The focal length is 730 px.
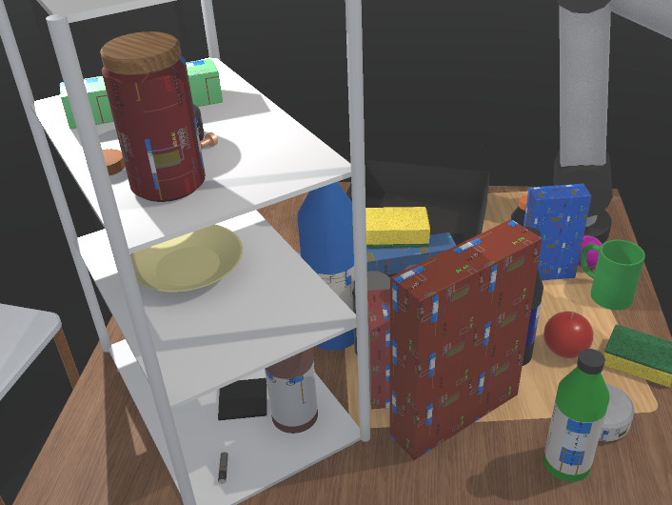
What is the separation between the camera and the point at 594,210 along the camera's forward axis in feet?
4.25

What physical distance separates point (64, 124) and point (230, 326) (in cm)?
31.3

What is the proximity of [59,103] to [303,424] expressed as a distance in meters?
0.53

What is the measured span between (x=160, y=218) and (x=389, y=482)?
48.7 centimetres

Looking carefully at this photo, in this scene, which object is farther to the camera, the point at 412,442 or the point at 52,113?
the point at 412,442

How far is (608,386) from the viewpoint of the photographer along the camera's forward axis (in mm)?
1032

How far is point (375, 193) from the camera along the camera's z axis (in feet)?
4.99

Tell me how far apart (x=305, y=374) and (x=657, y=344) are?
54.2cm

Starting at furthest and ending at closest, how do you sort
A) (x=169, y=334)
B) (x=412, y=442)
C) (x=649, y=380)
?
(x=649, y=380), (x=412, y=442), (x=169, y=334)

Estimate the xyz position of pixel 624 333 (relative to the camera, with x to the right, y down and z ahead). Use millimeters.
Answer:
(445, 124, 1119)

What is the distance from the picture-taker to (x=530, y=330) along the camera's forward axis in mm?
1075

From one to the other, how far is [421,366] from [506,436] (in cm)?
22.1

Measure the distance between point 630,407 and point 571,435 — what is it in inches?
5.99

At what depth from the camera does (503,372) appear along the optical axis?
1011 mm

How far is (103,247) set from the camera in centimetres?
103.7

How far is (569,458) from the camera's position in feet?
3.03

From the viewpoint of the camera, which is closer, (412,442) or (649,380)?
(412,442)

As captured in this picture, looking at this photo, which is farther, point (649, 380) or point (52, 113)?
point (649, 380)

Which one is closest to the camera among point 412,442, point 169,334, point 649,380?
point 169,334

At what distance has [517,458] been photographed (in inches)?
38.70

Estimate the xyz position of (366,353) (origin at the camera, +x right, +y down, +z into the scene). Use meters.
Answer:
(0.039, 0.126, 0.916)

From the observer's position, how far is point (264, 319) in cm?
90.0

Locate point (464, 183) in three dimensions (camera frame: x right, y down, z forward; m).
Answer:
(0.257, -0.139, 1.461)
